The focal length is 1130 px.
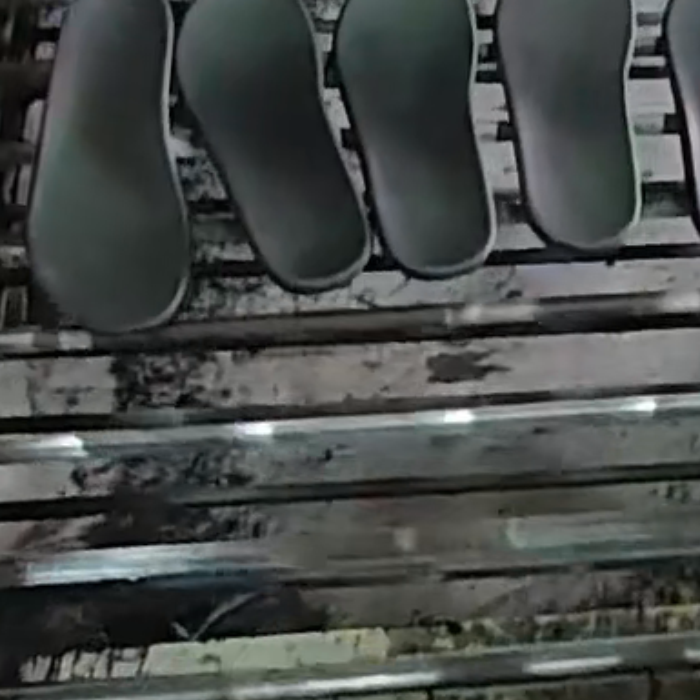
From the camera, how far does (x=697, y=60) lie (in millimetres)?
713

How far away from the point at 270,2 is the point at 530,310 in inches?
10.80

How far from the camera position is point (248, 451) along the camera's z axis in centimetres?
139.2

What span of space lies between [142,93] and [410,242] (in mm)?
203

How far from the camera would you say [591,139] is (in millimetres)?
687

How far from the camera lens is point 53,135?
696 millimetres

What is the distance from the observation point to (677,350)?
56.32 inches

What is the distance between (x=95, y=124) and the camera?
702mm

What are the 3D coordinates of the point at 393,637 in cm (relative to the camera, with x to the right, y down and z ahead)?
(3.4, 21.2, 87.7)

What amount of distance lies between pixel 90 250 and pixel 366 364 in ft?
2.613

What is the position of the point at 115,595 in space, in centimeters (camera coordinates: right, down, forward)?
(-26.5, 27.5, 135.3)

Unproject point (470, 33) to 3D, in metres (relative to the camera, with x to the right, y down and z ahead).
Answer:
(0.080, -0.212, 0.735)

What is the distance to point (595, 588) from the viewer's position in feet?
4.259

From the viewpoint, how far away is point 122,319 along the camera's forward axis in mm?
660

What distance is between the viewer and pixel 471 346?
56.87 inches

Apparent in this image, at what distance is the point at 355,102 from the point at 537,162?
0.123m

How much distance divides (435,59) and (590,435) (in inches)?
29.64

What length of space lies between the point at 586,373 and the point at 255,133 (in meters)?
0.843
